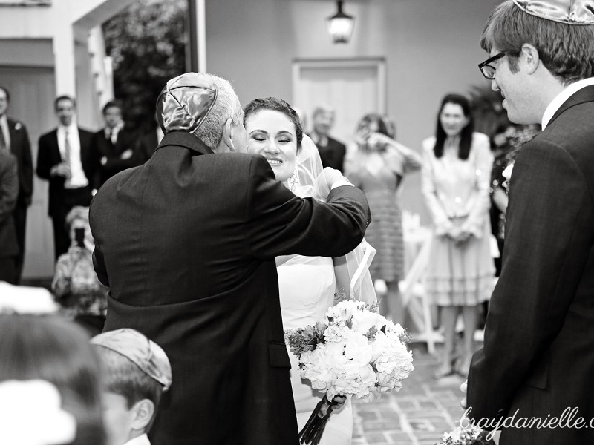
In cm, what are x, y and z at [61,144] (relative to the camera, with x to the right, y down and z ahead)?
(-291, -96, 962)

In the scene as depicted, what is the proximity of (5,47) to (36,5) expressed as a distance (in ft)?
4.54

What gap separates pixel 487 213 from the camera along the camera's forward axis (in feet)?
23.2

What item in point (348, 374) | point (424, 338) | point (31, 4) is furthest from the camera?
point (31, 4)

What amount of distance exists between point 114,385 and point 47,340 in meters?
0.63

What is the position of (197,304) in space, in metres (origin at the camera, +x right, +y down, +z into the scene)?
(-0.29, 0.24, 2.29)

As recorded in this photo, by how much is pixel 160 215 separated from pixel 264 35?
36.1 ft

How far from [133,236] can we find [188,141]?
338mm

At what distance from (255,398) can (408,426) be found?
3498 mm

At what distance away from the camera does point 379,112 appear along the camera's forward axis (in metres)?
13.2

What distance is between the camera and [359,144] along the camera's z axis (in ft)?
26.1

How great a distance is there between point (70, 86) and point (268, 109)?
843cm

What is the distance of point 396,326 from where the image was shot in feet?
10.4

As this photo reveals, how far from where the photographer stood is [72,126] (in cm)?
972

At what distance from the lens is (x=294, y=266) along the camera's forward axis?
337 cm

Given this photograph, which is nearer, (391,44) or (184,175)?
(184,175)

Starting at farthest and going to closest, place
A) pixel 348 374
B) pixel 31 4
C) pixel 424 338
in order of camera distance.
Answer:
pixel 31 4 → pixel 424 338 → pixel 348 374

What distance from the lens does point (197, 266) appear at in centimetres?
228

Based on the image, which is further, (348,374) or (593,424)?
(348,374)

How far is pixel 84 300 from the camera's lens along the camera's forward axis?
848 cm

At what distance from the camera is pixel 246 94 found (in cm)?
1283

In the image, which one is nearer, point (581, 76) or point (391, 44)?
point (581, 76)

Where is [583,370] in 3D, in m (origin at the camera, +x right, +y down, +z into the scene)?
(0.74, 0.39, 2.02)
